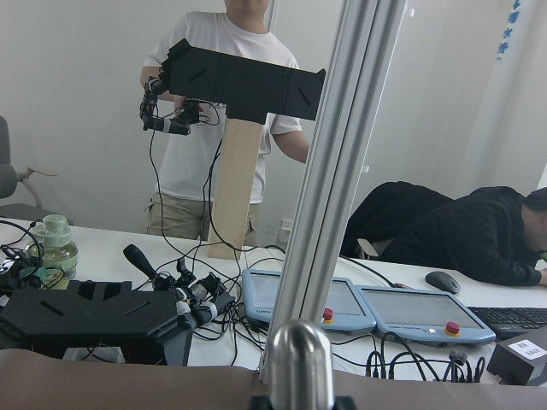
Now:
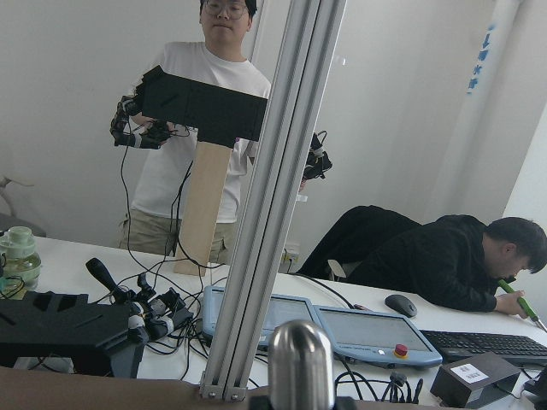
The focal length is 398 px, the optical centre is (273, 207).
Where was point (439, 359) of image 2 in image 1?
[493, 335]
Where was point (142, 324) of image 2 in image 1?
[188, 310]
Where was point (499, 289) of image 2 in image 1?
[541, 261]
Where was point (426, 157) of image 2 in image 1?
[453, 129]
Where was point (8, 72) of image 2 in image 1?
[24, 61]
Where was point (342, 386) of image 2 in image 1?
[401, 366]
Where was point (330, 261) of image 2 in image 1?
[360, 241]
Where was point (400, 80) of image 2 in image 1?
[424, 49]
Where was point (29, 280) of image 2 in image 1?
[67, 270]
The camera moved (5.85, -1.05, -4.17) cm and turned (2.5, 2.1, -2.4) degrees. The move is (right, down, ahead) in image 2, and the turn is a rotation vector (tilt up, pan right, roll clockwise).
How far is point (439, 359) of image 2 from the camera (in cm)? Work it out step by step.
In image 1: (493, 335)
Lens distortion: small
With the camera's turn undone = (493, 335) rotated by (-2.5, -2.1, 2.4) degrees = (472, 361)
Disparity in x = 472 - 439 = 33 px
Pixels from centre = 472 - 273 = 199 px
Depth = (focal length * move right - pixels from centre * move ahead) / disparity = (398 * 5.85 - 199 * (-4.17)) / 33 = (2328.3 - (-829.83)) / 33 = 3158.13 / 33 = 95.7 cm
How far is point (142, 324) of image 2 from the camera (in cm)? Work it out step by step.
In image 1: (188, 310)
Lens distortion: small
With the camera's turn undone = (188, 310) rotated by (-2.5, -2.1, 2.4) degrees = (167, 326)
Disparity in x = 167 - 142 = 25 px
Pixels from centre = 167 - 273 = -106 px
Depth = (focal length * move right - pixels from centre * move ahead) / disparity = (398 * 5.85 - (-106) * (-4.17)) / 25 = (2328.3 - 442.02) / 25 = 1886.28 / 25 = 75.5 cm
